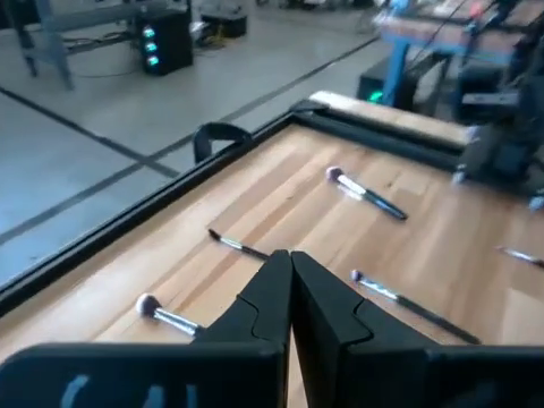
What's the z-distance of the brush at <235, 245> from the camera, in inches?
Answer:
17.7 in.
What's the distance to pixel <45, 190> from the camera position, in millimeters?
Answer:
2030 mm.
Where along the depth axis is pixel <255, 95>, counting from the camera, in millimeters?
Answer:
3254 mm.
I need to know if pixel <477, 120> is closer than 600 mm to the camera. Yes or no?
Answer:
Yes.
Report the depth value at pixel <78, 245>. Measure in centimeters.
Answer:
41.8 cm.
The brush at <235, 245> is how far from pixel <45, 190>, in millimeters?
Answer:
2011 mm.
